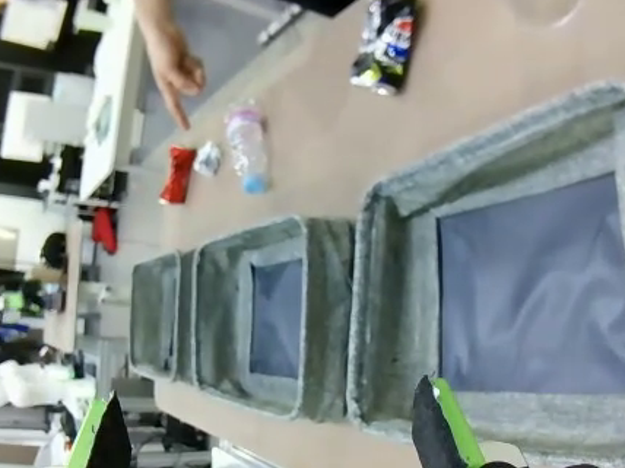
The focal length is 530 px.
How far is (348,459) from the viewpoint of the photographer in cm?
55.9

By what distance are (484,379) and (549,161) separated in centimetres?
18.4

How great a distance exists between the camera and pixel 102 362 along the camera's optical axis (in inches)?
86.47

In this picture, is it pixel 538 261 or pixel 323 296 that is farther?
pixel 323 296

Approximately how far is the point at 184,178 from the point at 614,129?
35.00 inches

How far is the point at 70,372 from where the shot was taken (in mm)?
2339

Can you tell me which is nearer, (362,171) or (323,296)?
(323,296)

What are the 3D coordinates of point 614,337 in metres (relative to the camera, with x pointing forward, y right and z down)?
(0.329, 0.213, 0.069)

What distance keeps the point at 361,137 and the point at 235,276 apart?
0.301 meters

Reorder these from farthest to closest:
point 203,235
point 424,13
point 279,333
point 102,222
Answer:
point 102,222 > point 203,235 > point 279,333 > point 424,13

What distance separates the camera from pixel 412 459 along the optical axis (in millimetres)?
480

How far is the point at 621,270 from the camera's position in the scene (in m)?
0.332

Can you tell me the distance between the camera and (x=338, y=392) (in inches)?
21.24

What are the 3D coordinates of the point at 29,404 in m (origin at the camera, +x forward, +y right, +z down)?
(2.067, -1.253, 0.763)

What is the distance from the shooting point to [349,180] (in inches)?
24.66

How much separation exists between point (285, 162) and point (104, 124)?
5.607 feet

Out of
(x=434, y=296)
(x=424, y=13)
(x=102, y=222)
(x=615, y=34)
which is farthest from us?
(x=102, y=222)

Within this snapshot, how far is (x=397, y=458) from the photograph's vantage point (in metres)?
0.498

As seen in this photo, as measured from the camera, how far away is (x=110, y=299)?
7.740 ft

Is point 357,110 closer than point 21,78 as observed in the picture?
Yes

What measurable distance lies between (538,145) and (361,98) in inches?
11.83

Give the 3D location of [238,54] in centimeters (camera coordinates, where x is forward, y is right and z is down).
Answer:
(378.2, -52.3, -133.5)

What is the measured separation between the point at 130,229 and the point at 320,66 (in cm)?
413.8
